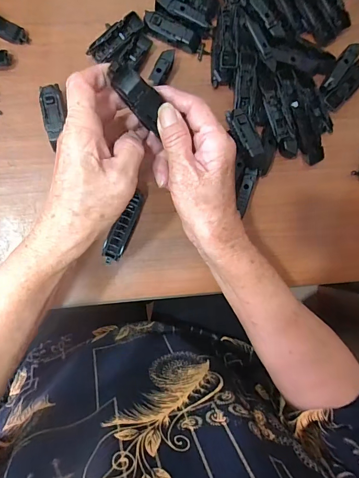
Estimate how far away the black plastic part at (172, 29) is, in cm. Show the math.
Endpoints: (143, 18), (199, 45)
Real span ≈ 6.8 cm
Apparent span = √((199 − 143)² + (45 − 18)²) = 62 px
Focal length ≈ 340 px
Depth = focal length × real span / apparent span = 340 × 6.8 / 62 = 37.3 cm
